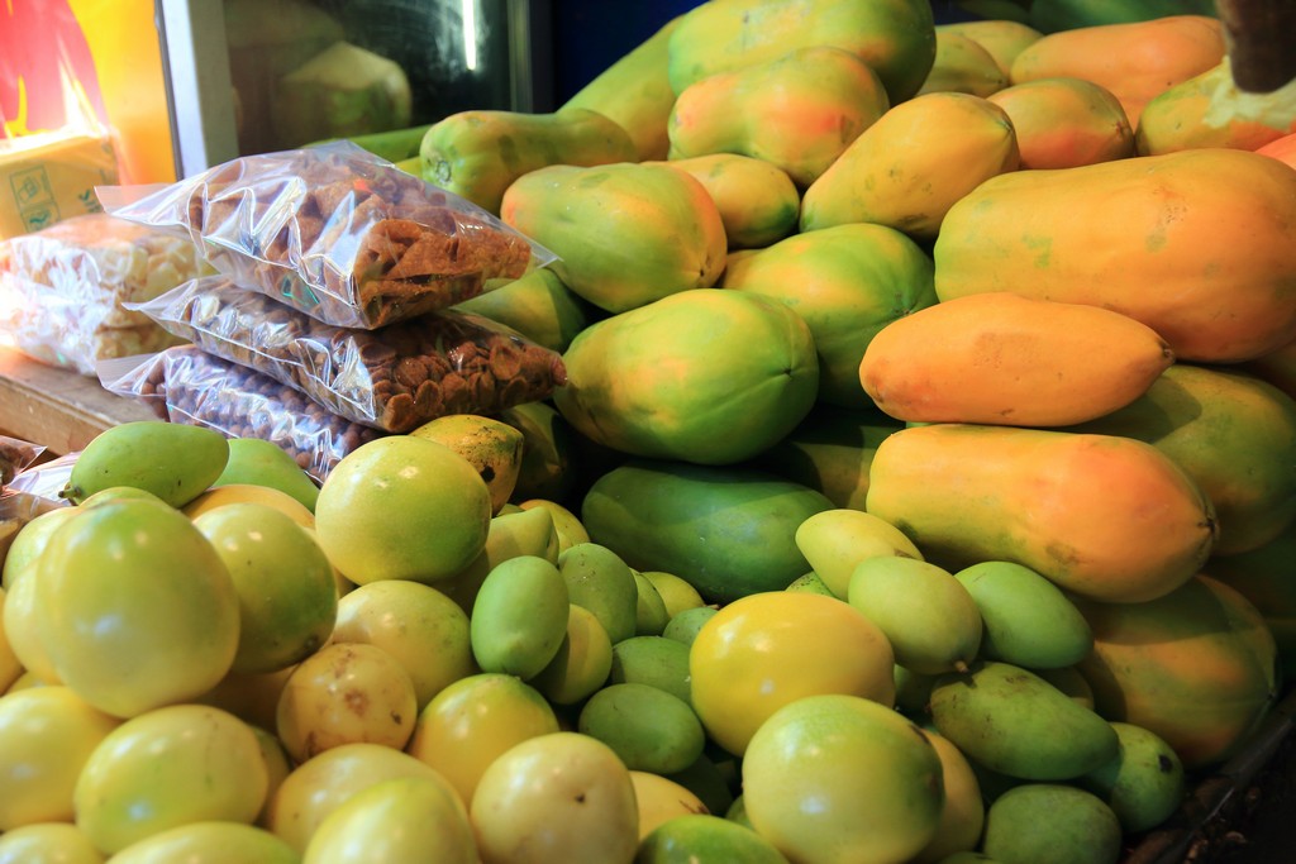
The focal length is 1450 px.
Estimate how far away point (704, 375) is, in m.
0.925
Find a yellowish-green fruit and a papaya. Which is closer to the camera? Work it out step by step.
Yellowish-green fruit: at (136, 606), depth ≈ 58.0 cm
Papaya: at (1046, 506), depth ≈ 77.7 cm
Compare the depths: 58.0 < 77.7
Closer to the camera: yellowish-green fruit
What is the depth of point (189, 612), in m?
0.585
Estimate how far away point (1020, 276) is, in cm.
88.6
